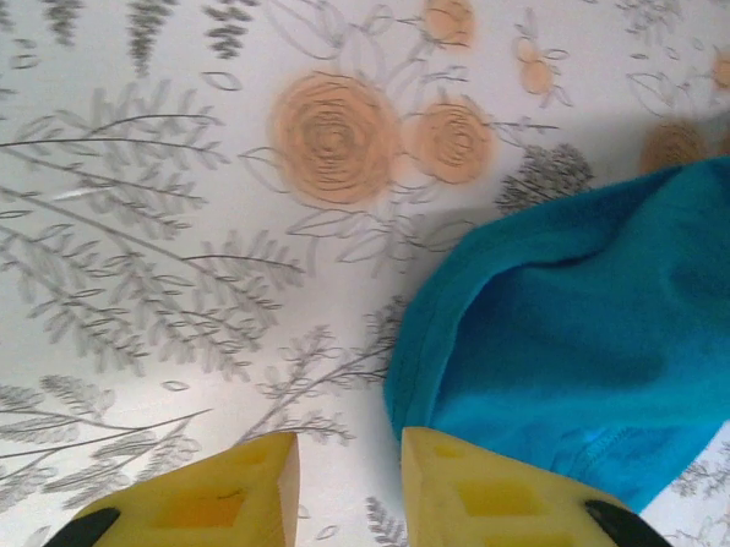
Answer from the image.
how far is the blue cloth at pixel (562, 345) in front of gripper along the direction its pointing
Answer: 5.4 cm forward.
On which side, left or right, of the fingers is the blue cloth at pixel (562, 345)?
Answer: From what I can see, right.
